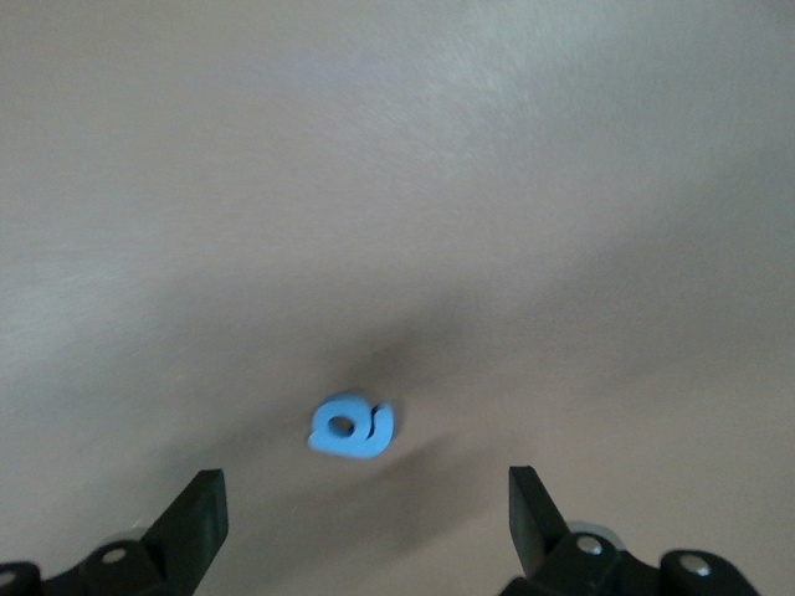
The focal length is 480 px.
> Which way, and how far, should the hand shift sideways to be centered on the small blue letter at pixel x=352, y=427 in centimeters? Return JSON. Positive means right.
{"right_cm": -0.9}
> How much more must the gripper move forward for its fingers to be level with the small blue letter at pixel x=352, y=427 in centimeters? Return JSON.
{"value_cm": 4.2}
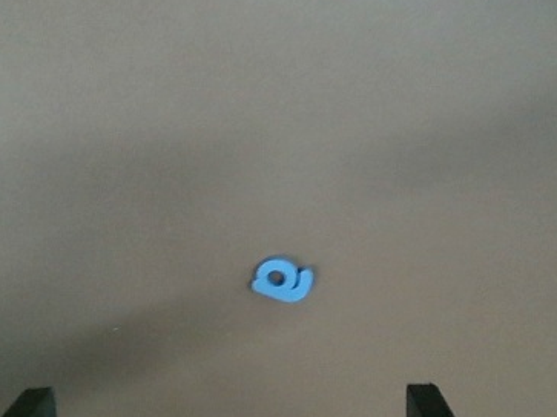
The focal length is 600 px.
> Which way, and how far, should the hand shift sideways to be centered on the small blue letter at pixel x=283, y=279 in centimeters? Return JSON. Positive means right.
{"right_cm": 1.9}
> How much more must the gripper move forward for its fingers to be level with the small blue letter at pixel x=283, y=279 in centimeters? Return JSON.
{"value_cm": 19.1}
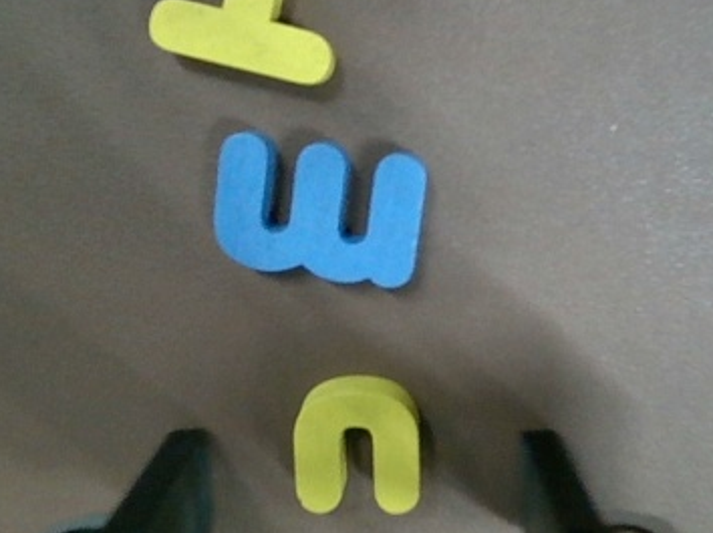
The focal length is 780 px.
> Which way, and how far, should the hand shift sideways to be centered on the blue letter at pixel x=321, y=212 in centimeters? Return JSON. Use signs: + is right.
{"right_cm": -0.6}
